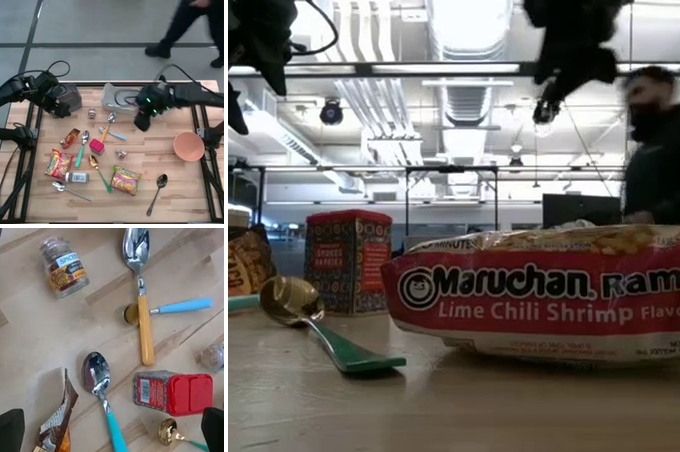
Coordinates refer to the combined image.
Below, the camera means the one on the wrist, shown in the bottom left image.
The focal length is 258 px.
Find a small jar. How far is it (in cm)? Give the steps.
Pixel: (65, 276)
Endpoints: (45, 273), (78, 256)
Size in pixels = √((78 − 45)² + (273 − 256)²) = 37 px
Actual size ≈ 4.0 cm
Depth = focal length × actual size / size in pixels = 258 × 4.0 / 37 = 27.9 cm
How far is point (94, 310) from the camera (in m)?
0.330
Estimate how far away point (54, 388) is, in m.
0.317
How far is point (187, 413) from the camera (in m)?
0.297
